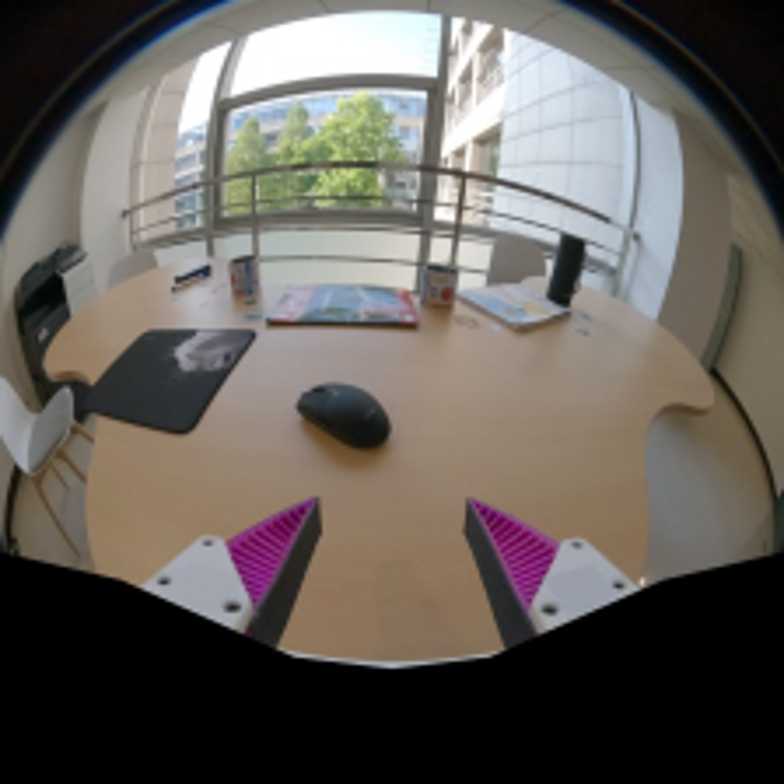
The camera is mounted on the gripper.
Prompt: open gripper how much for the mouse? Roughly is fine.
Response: Around 5 cm.

